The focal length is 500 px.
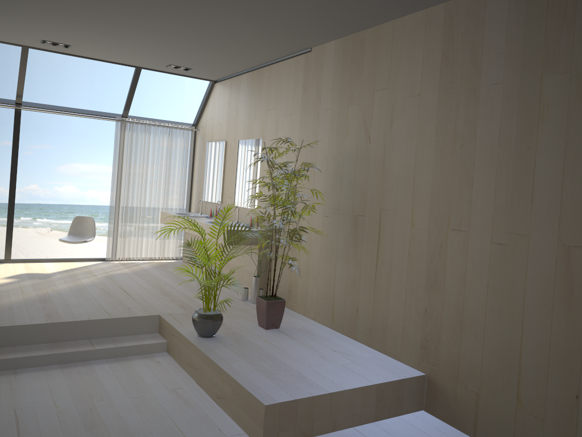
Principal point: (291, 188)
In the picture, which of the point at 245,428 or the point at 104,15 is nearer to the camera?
the point at 245,428

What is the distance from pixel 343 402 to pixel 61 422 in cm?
178

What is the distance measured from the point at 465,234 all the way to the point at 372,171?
1.10 m

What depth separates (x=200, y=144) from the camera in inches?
307

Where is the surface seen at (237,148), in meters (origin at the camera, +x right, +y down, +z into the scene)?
(-0.70, -0.53, 6.65)

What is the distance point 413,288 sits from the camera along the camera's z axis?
12.7 feet

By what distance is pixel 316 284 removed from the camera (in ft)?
16.2

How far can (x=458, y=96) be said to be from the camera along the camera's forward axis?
359 centimetres

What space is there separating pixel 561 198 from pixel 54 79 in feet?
54.0

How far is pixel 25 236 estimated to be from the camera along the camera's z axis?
1594cm

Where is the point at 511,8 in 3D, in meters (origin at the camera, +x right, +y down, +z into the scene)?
(1.44, -1.17, 3.27)

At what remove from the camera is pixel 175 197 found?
7751 mm

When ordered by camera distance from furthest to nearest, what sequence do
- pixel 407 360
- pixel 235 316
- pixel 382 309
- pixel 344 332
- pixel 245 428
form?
pixel 235 316, pixel 344 332, pixel 382 309, pixel 407 360, pixel 245 428

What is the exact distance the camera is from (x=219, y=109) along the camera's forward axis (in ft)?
23.7

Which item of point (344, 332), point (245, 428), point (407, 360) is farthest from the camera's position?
point (344, 332)

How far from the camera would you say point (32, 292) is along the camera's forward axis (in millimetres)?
5216

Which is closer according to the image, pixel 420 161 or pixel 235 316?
pixel 420 161

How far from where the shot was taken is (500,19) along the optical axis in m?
3.34

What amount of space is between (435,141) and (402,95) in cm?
55

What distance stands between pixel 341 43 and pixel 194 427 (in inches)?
138

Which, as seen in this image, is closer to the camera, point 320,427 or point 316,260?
point 320,427

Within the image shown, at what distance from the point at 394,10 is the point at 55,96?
48.8ft

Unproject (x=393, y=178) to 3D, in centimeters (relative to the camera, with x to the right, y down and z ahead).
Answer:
(84, -8, 411)
